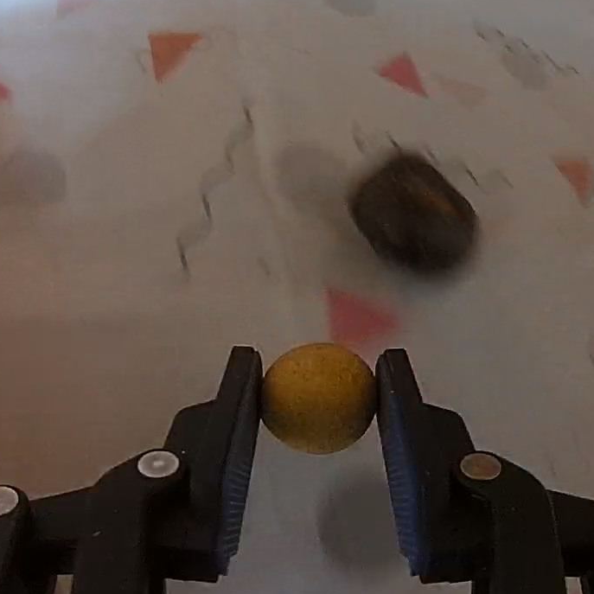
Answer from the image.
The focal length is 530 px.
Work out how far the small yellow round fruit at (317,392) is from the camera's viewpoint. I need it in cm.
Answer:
The camera is separated from the small yellow round fruit at (317,392) by 10.0 centimeters.
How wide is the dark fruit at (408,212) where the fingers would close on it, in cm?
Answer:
The real-world width of the dark fruit at (408,212) is close to 4.0 centimeters.
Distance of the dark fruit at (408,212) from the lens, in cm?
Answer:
The distance from the camera to the dark fruit at (408,212) is 16.3 centimeters.
